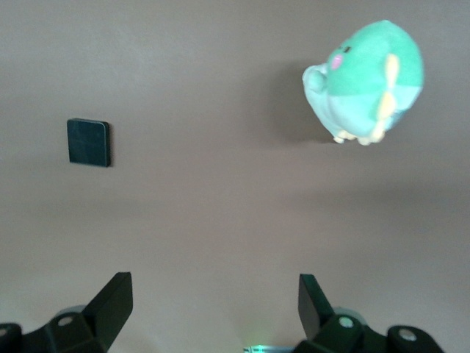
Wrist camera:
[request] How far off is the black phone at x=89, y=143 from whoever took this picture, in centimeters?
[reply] 51.9 centimeters
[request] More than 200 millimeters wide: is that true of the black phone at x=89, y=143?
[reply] No
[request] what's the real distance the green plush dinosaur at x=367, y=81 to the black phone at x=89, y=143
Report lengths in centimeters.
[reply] 46.7 centimeters
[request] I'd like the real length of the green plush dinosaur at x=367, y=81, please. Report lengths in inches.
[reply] 6.3 inches
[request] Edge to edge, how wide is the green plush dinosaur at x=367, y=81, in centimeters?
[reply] 11.0 centimeters
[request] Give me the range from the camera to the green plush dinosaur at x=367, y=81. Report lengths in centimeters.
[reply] 30.6 centimeters
